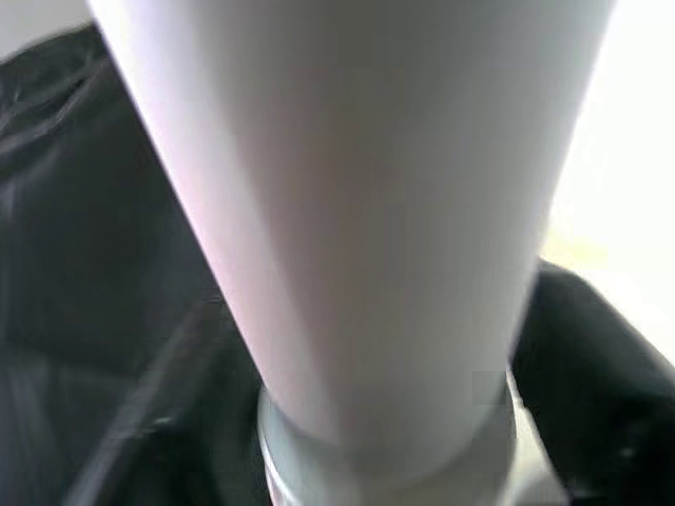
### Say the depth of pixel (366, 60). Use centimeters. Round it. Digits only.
4

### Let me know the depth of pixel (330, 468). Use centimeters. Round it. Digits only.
6

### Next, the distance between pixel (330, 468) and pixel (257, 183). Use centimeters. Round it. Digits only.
4

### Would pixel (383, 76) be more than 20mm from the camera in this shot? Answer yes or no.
Yes

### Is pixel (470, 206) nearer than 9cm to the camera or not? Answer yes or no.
Yes

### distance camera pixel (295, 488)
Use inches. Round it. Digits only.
3

